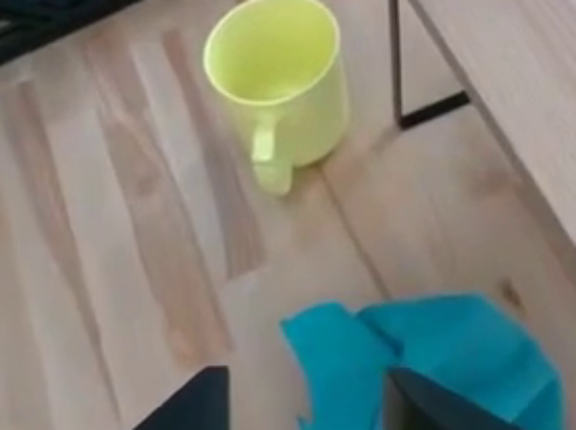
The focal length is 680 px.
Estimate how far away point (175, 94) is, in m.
0.54
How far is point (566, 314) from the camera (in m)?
0.41
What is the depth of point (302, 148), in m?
0.45
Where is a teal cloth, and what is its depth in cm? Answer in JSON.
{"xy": [443, 335], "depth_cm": 35.5}
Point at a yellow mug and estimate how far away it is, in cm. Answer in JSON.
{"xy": [273, 65], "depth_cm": 45.7}
